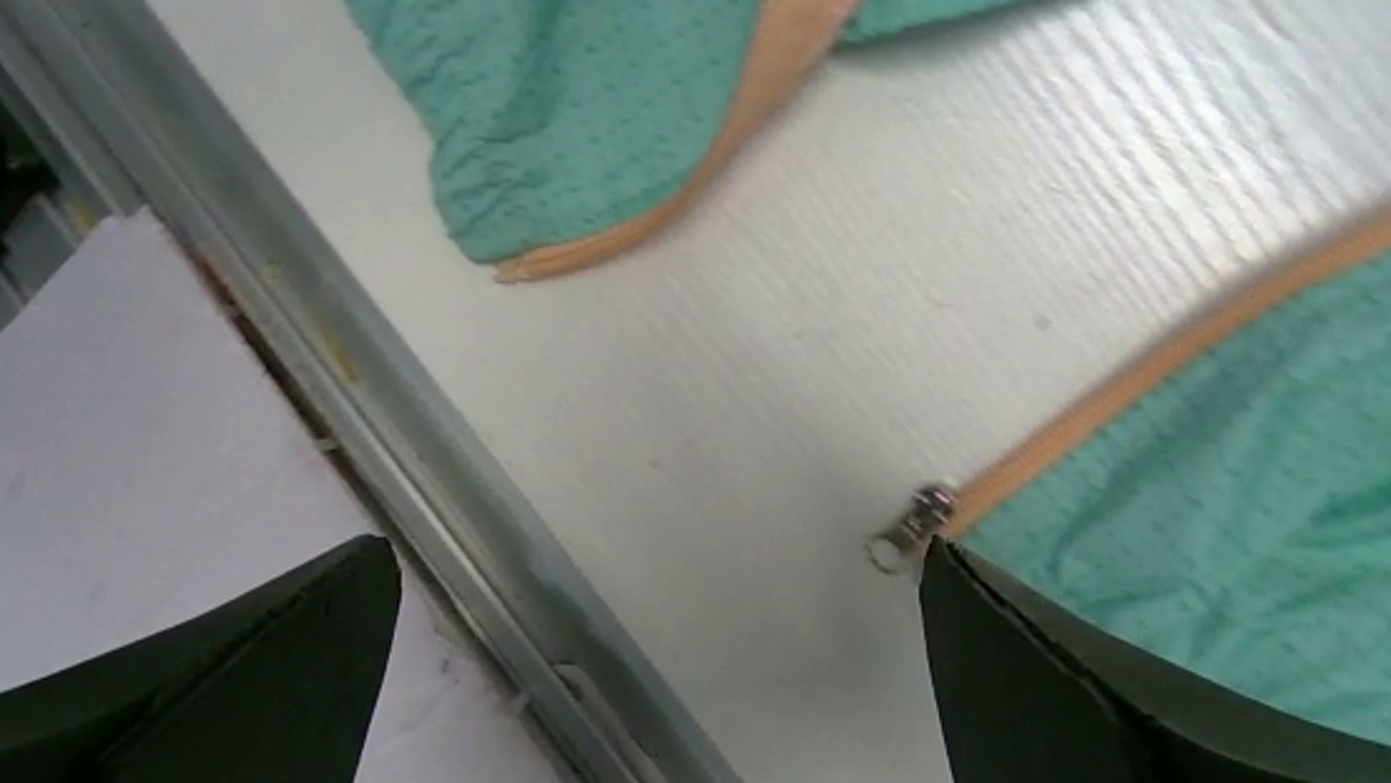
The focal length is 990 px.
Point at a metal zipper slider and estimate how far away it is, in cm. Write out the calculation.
Pixel: (902, 540)
Edges: (875, 565), (951, 489)
Size in pixels = √((951 − 875)² + (565 − 489)²) = 107 px
Physical size ≈ 2.7 cm
Depth = focal length × physical size / size in pixels = 990 × 2.7 / 107 = 25.0 cm
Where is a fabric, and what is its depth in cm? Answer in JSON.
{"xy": [1281, 525], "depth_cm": 20.6}
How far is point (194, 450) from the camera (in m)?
0.291
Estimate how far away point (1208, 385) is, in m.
0.207
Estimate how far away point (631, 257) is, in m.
0.253
